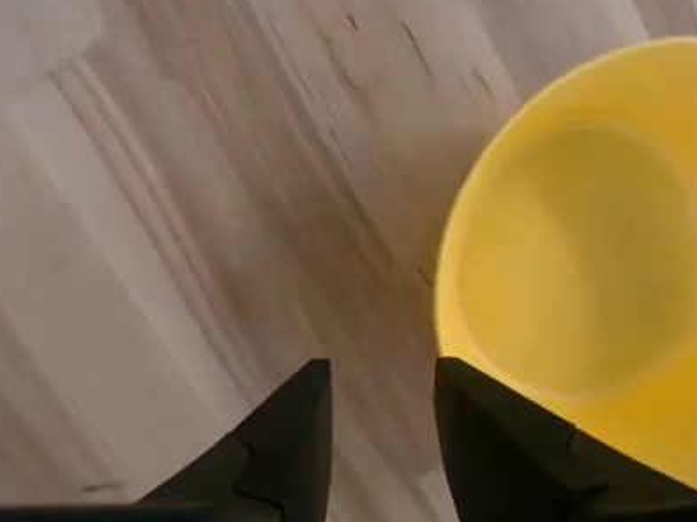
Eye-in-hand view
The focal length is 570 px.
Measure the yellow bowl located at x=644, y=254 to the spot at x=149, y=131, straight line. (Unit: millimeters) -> 167 millimetres
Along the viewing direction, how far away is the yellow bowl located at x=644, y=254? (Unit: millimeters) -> 195 millimetres
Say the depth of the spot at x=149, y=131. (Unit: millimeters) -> 175 millimetres
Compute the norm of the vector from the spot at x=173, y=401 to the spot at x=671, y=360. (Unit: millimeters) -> 171 millimetres
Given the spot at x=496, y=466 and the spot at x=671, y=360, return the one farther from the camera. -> the spot at x=671, y=360
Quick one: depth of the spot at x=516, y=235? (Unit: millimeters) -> 190 millimetres
